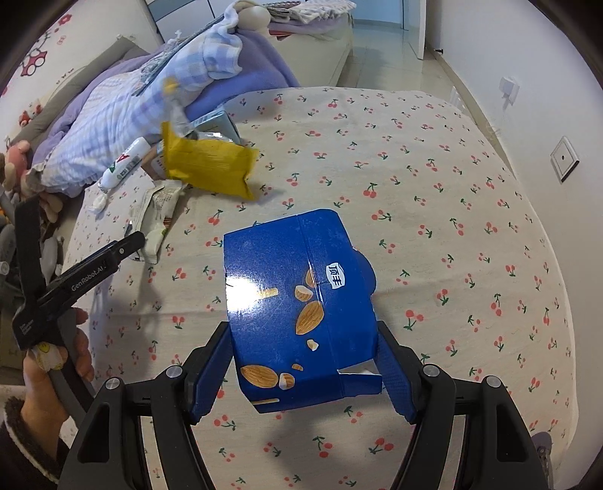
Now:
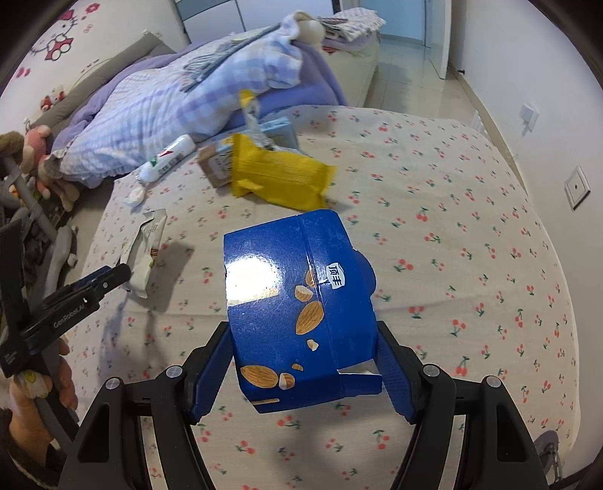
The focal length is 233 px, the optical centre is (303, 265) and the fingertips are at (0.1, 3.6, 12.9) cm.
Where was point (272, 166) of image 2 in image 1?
[194, 155]
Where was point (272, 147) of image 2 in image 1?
[196, 137]
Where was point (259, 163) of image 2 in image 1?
[183, 153]
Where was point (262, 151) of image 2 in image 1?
[184, 141]
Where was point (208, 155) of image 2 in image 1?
[151, 156]
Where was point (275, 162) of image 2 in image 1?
[197, 151]
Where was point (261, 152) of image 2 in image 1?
[183, 142]
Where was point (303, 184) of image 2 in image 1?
[227, 170]
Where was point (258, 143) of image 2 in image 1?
[180, 133]
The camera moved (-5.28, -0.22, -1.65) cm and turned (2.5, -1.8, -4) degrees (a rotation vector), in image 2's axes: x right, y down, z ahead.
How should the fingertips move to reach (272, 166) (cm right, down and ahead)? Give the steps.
Match in image 1: (194, 155)
Lens distortion: too large to triangulate
Depth ≈ 21.1 cm
Right of the camera ≈ -3.1 cm
Down from the camera ≈ -9.7 cm
Offset = (right, down, depth) - fingertips = (-3.1, -9.7, 21.1) - (0.1, 3.6, 12.9) = (-3.2, -13.3, 8.2) cm
Between the fingers? no
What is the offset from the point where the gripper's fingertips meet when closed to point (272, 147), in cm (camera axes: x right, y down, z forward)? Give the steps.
Match in image 1: (196, 137)
Lens distortion: too large to triangulate
Depth ≈ 21.6 cm
Right of the camera ≈ -3.2 cm
Down from the camera ≈ -12.1 cm
Offset = (right, down, depth) - fingertips = (-3.2, -12.1, 21.6) - (0.1, 3.6, 12.9) = (-3.3, -15.7, 8.7) cm
Between the fingers? no
